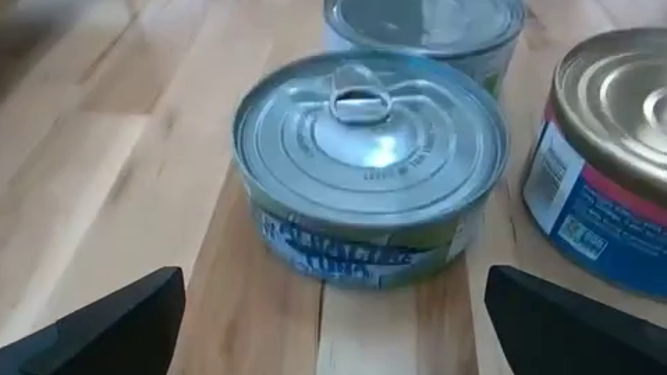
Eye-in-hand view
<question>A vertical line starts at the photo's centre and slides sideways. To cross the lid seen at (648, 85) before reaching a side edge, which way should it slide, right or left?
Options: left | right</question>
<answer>right</answer>
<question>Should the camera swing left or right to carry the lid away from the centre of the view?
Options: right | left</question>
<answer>left</answer>
